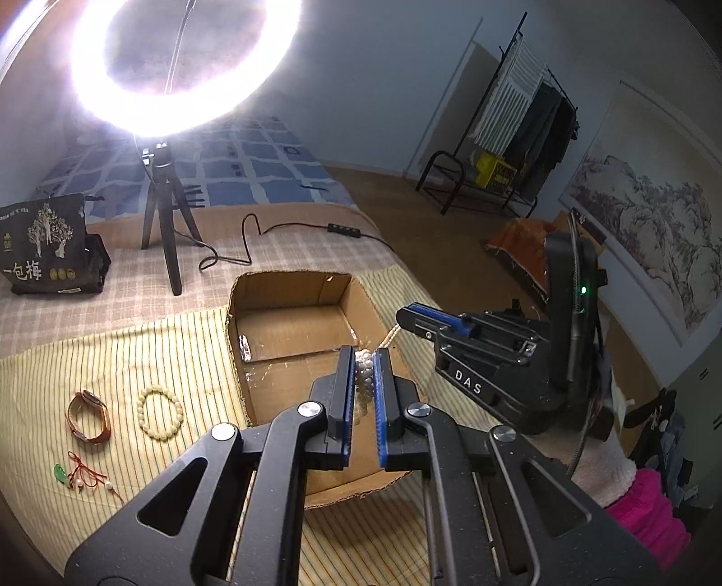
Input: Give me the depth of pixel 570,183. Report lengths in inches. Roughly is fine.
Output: 91 inches
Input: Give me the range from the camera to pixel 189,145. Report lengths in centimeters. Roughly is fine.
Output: 71 centimeters
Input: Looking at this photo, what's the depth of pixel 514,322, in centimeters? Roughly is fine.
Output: 20 centimeters
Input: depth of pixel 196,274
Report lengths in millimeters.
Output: 364 millimeters
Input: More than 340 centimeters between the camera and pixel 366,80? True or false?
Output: False
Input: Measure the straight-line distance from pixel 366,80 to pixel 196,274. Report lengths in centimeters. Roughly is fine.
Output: 165 centimeters
